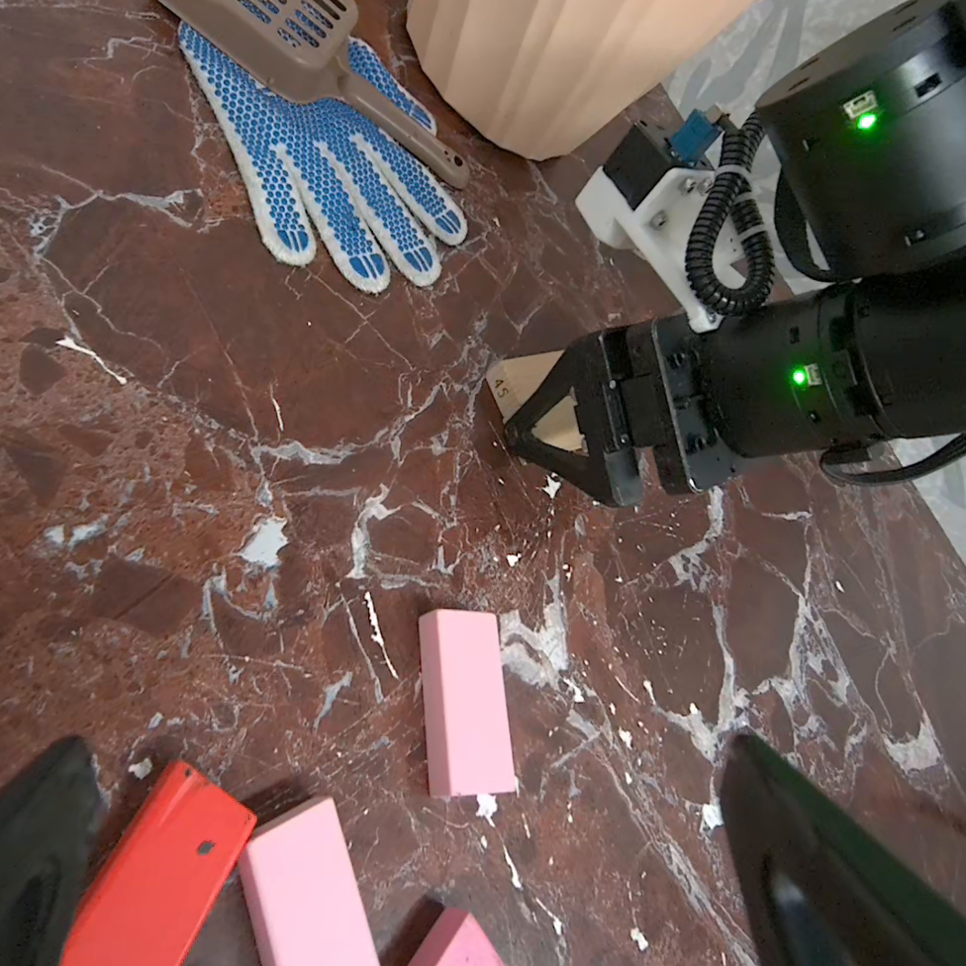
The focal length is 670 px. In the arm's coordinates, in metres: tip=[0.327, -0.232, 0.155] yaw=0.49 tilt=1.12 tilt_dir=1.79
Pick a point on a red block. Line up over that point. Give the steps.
Red block: at (161, 879)
Spot straight below the gripper: (178, 823)
Error right in the picture: about -0.002 m
Error up in the picture: about -0.012 m
Picture right, in the arm's axes = (cos(yaw), sin(yaw)) = (cos(0.49), sin(0.49)) = (0.882, 0.471)
Picture up, in the arm's axes = (-sin(yaw), cos(yaw)) = (-0.471, 0.882)
Move = error right * picture right + error up * picture up = -0.002 * (0.882, 0.471) + (-0.012) * (-0.471, 0.882) = (0.004, -0.012) m
Target = tip + move = (0.327, -0.232) + (0.004, -0.012) = (0.331, -0.244) m
Length of the move = sqrt(0.004^2 + (-0.012)^2) = 0.013 m
Already lined up (within 0.02 m)? 0.013 < 0.02, so yes
